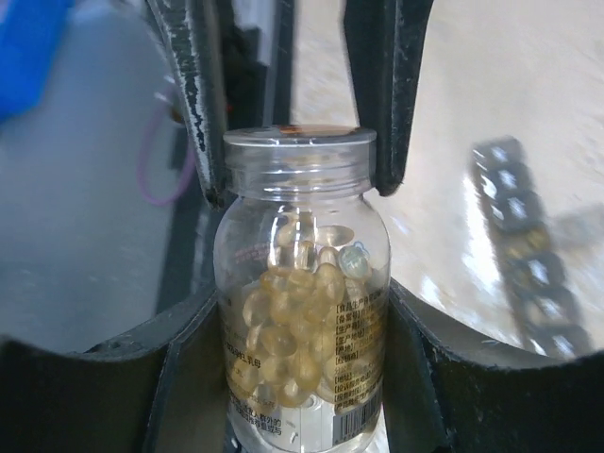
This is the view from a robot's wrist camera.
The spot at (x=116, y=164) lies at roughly 20.2 inches from the camera.
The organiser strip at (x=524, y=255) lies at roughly 12.5 inches from the camera.
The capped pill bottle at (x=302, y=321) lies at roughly 3.6 inches from the camera.
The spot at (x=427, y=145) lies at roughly 15.2 inches from the camera.
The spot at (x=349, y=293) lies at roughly 3.6 inches from the camera.
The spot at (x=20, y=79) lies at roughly 23.7 inches from the camera.
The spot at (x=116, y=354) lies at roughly 2.5 inches from the camera.
